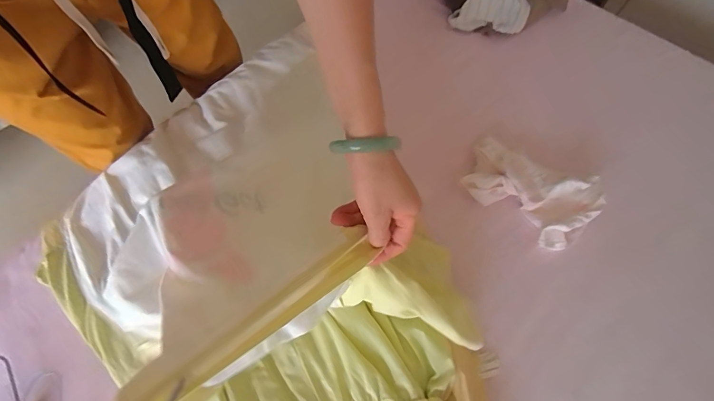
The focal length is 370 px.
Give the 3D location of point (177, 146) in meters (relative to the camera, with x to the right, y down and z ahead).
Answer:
(-0.296, -0.089, 0.609)

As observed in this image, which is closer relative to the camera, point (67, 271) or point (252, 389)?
point (252, 389)

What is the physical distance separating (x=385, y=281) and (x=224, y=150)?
35.6 cm

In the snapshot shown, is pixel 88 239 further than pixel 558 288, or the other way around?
pixel 558 288

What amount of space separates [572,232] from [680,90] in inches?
21.66

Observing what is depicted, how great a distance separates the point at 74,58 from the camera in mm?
521

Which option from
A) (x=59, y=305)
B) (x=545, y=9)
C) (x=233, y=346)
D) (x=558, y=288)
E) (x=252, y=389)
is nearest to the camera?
(x=233, y=346)

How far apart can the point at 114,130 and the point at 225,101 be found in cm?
18.0

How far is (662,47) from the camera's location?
0.820 m

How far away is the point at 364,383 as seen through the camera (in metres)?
0.460

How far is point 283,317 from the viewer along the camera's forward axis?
0.341 metres

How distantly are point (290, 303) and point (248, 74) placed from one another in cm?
49.3

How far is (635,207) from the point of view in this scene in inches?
38.17

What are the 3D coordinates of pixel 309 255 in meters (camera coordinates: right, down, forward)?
(-0.063, 0.073, 0.489)

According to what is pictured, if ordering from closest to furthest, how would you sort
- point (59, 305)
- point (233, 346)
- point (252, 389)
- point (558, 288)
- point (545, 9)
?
point (233, 346)
point (252, 389)
point (59, 305)
point (558, 288)
point (545, 9)

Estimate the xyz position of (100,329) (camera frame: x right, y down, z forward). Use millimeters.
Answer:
(-353, 177, 510)

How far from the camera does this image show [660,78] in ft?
2.775

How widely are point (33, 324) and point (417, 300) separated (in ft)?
1.760

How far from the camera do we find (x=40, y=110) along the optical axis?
50.3 cm

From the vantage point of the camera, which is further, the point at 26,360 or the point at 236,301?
the point at 26,360

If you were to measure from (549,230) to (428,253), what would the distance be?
20.0 cm

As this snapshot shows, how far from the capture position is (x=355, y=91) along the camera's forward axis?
324 millimetres

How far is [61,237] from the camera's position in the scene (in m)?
0.567
